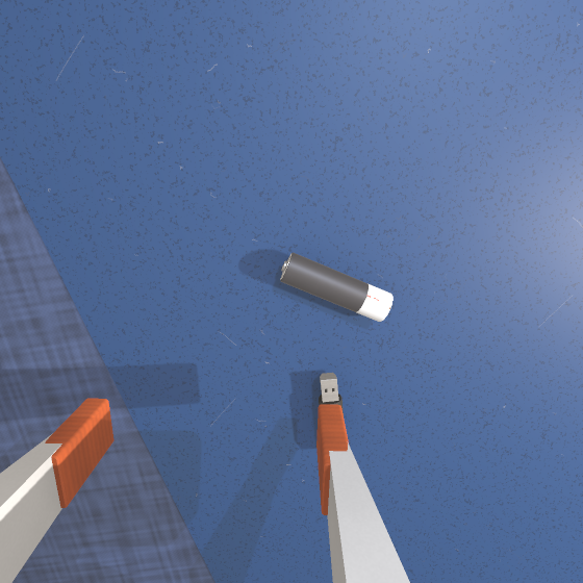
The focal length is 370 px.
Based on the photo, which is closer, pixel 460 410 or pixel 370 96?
pixel 370 96

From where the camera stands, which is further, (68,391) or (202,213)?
(68,391)

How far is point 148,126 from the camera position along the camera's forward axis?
6.22 inches

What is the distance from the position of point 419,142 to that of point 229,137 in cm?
8.2

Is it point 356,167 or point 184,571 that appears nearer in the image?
point 356,167

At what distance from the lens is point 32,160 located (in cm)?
16.1

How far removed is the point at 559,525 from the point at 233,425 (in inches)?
7.71

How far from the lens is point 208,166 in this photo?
16.2 cm

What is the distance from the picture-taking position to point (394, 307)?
0.587ft

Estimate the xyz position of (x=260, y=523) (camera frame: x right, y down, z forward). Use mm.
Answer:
(-18, 132, 211)

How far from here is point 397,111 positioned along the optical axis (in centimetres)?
15.7

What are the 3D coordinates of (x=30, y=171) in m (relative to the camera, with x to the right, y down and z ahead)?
(-0.115, -0.053, 0.163)

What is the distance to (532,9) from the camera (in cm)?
14.8

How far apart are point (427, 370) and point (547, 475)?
9.6 centimetres

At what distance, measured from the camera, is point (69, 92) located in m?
0.155

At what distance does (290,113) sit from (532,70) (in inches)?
3.99

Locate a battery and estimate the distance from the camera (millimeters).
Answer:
(336, 287), 162 millimeters

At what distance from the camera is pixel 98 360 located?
0.186 m
